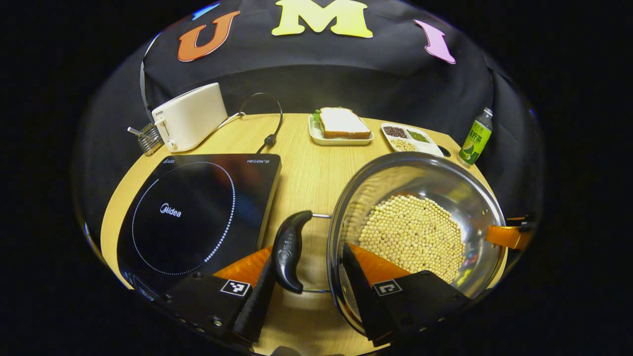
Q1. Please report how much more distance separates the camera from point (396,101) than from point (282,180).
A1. 21.9 cm.

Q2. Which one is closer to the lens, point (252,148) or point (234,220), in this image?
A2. Point (234,220).

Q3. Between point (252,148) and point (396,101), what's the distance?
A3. 53.3 cm.

